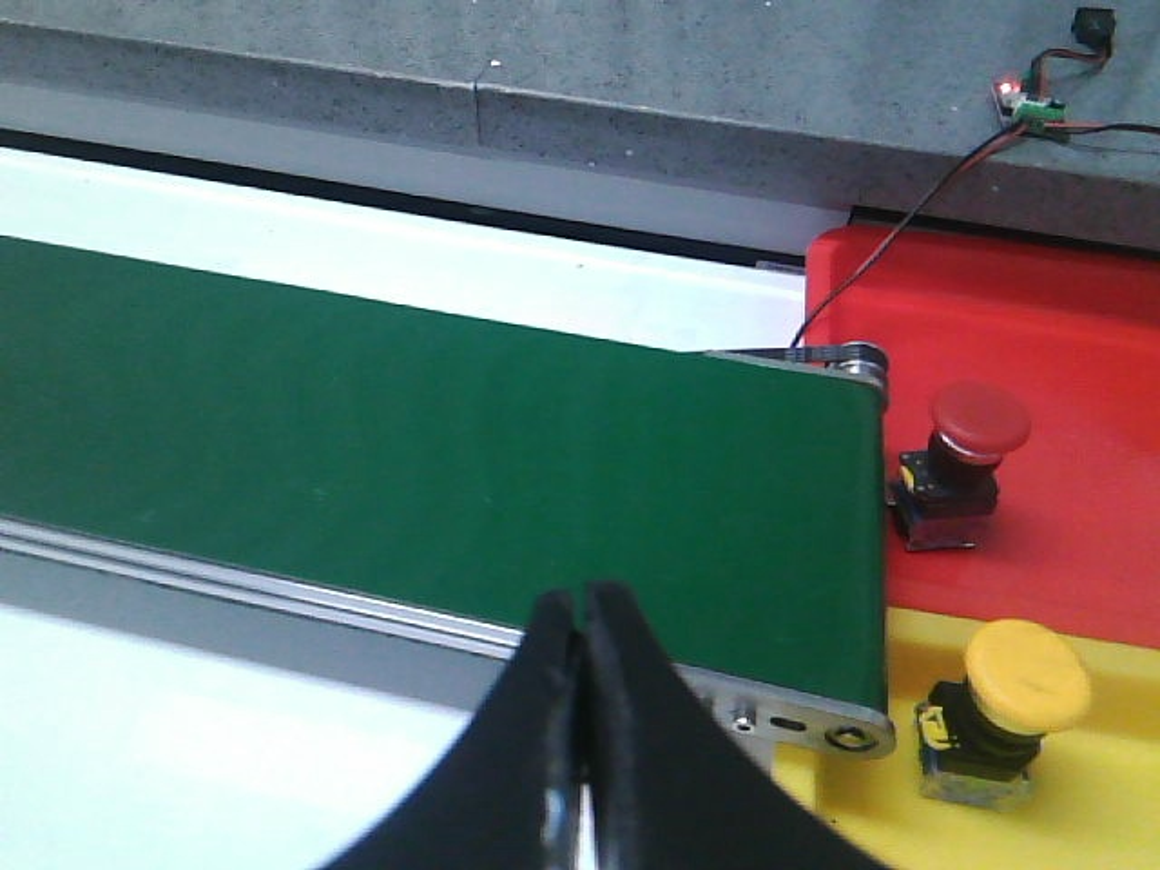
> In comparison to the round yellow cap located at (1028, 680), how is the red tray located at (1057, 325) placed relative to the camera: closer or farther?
Farther
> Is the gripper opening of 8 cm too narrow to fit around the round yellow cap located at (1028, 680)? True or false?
False
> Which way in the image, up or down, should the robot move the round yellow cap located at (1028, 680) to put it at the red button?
Up
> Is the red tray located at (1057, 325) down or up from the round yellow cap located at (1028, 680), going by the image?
Up
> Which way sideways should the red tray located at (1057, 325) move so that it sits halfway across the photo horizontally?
Left
